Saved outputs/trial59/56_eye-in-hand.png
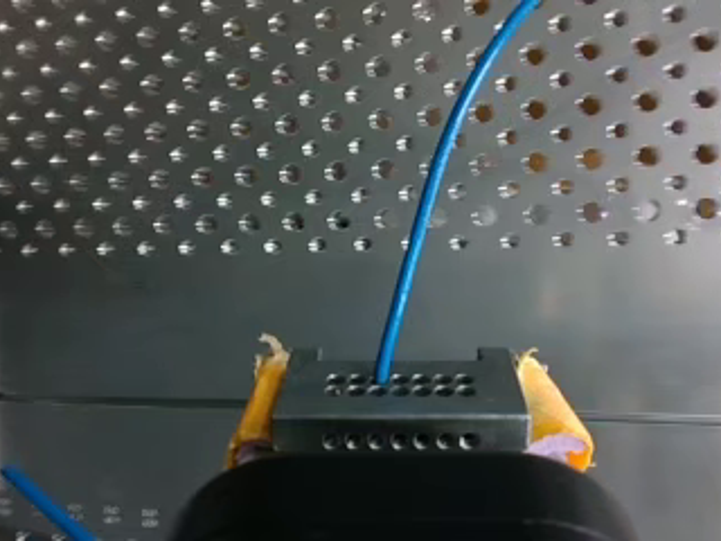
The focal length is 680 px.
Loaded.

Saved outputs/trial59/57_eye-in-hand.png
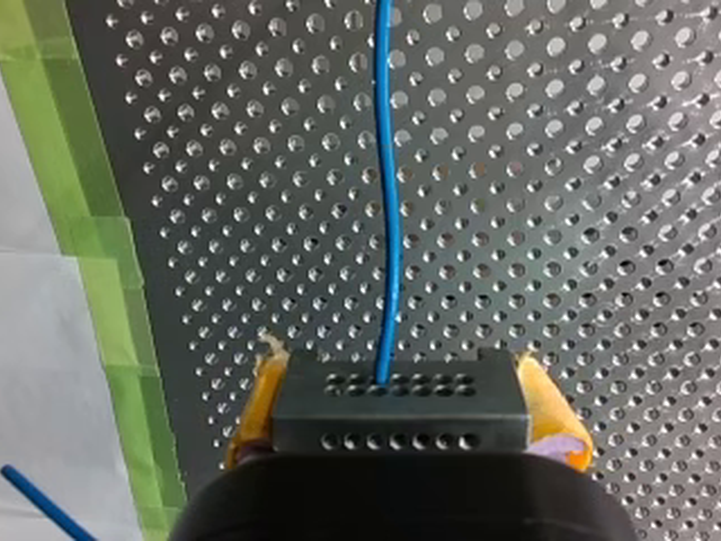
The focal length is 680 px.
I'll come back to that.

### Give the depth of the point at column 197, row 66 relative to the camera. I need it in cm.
37.2

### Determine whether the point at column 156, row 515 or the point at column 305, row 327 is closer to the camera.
point at column 305, row 327

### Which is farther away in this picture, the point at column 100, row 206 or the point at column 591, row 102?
point at column 100, row 206

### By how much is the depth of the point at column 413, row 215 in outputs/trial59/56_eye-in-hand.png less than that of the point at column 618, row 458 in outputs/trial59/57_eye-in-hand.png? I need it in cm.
15.9

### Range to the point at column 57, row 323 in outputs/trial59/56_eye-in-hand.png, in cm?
32.0

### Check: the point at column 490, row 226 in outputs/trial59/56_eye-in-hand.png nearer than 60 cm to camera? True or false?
True

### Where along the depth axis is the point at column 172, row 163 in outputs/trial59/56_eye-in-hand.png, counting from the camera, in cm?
29.8

